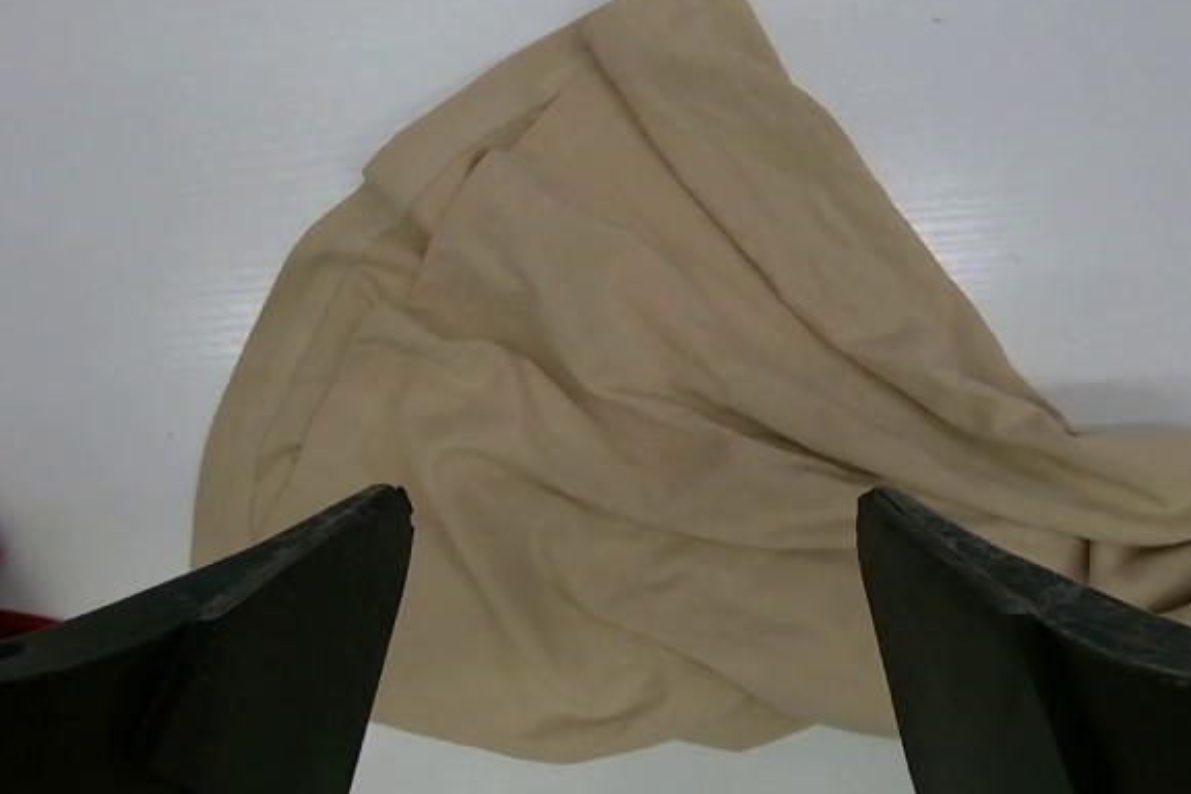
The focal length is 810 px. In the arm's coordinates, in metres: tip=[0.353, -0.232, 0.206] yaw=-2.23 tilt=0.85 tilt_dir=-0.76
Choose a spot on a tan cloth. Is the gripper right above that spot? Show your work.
Tan cloth: pixel (621, 311)
Going straight down, the gripper lands at: (602, 434)
Offset right in the picture ≈ 0.008 m
Offset up in the picture ≈ 0.048 m
Picture right, in the arm's axes = (cos(yaw), sin(yaw)) = (cos(-2.23), sin(-2.23)) = (-0.612, -0.790)
Picture up, in the arm's axes = (-sin(yaw), cos(yaw)) = (0.790, -0.612)
Move = offset right * picture right + offset up * picture up = 0.008 * (-0.612, -0.790) + 0.048 * (0.790, -0.612) = (0.033, -0.036) m
Goal = tip + move = (0.353, -0.232) + (0.033, -0.036) = (0.386, -0.268) m
Distance to move = sqrt(0.033^2 + (-0.036)^2) = 0.049 m
Lined up (within 0.02 m)? 0.049 >= 0.02, so no
